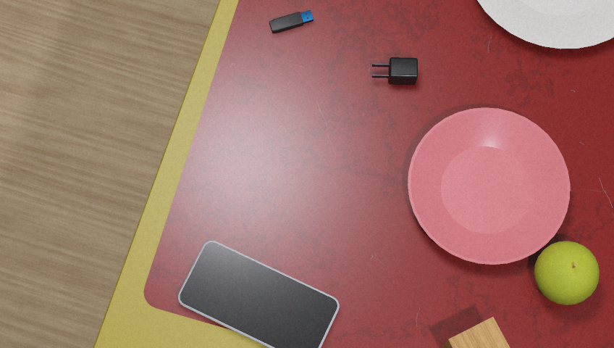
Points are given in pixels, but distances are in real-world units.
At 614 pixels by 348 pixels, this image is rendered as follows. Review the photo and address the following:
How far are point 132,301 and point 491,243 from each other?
1.236 feet

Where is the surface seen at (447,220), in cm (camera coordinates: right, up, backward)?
(14.8, -4.9, -125.6)

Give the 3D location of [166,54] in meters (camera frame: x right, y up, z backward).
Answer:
(-0.235, 0.199, -1.998)

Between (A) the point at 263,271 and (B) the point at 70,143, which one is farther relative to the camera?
(B) the point at 70,143

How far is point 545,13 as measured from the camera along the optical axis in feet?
4.347

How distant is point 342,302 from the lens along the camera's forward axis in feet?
4.065

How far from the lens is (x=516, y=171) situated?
1275mm

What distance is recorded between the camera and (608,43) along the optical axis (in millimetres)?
1320

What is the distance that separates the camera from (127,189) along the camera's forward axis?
193.4cm

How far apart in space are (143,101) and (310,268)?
80.7 centimetres

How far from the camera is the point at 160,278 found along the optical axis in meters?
1.244

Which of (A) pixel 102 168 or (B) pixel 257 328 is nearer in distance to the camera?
(B) pixel 257 328

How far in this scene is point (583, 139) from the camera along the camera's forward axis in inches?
50.77

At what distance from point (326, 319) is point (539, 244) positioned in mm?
233

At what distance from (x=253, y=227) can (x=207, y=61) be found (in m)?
0.193

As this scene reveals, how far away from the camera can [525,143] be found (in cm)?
127.5

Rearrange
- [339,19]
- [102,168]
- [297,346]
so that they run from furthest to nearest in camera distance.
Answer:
[102,168]
[339,19]
[297,346]

